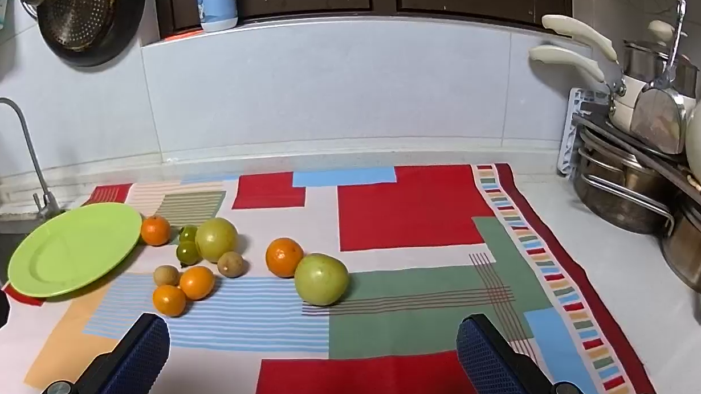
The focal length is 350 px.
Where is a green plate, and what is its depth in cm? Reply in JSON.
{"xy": [81, 245], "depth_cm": 42.6}
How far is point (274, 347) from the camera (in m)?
0.28
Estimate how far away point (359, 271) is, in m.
0.37
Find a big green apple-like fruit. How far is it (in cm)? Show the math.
Location: (322, 278)
Opposite edges: (295, 271), (346, 288)
Size in the image = √((346 − 295)² + (288 − 271)²) = 54 px
Physical size ≈ 4.9 cm
Depth = focal length × physical size ÷ size in the image = 350 × 4.9 ÷ 54 = 31.8 cm
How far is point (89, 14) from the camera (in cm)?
39.7
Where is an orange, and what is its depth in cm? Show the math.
Location: (284, 255)
Opposite edges: (273, 274), (291, 239)
Size in the image = √((291 − 273)² + (274 − 239)²) = 39 px
Physical size ≈ 4.0 cm
Depth = focal length × physical size ÷ size in the image = 350 × 4.0 ÷ 39 = 35.9 cm
